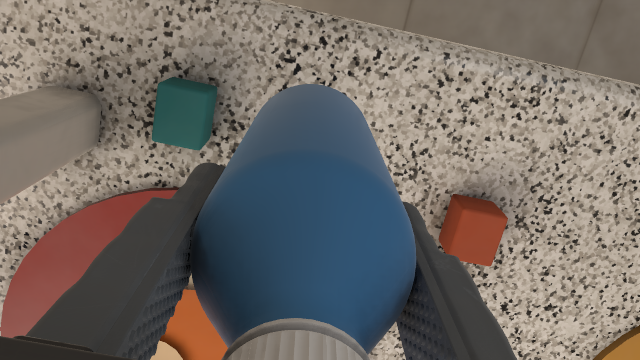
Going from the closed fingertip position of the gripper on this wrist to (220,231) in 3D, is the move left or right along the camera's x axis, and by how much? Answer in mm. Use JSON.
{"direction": "left", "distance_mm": 19}

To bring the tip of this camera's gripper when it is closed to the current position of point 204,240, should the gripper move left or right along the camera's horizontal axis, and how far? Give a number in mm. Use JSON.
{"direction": "left", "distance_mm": 25}

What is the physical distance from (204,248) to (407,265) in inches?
2.18

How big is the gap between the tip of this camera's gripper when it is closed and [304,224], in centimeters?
8.6

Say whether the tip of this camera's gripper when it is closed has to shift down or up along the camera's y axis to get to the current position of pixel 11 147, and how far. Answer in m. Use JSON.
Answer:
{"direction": "up", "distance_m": 0.032}

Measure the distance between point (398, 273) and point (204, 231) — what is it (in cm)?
5.3

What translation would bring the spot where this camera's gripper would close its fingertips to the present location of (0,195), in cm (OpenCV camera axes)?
(-18.5, -0.3, 9.6)

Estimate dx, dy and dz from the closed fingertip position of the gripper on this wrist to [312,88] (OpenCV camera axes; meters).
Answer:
(0.003, -0.059, 0.052)

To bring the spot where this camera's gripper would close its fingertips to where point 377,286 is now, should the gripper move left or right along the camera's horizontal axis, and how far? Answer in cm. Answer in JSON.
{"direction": "right", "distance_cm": 2.0}

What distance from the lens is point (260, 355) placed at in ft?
0.288

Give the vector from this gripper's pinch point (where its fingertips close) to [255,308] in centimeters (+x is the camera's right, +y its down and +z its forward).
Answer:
(-0.7, 1.5, -9.9)

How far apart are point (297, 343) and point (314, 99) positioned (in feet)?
0.500

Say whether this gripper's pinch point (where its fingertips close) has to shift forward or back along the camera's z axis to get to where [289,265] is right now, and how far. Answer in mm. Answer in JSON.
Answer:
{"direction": "back", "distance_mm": 94}

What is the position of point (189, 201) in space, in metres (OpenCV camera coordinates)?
(-0.041, 0.007, 0.159)

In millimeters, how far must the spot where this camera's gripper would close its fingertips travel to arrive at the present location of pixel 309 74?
239

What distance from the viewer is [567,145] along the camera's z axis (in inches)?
17.51

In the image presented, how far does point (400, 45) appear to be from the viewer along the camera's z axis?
42.0 cm

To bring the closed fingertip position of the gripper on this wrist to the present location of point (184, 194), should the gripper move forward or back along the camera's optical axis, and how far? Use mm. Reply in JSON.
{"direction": "back", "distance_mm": 44}

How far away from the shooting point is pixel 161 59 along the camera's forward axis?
420 millimetres

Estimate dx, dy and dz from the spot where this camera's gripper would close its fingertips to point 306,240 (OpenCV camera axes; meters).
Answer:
(0.003, 0.002, -0.090)
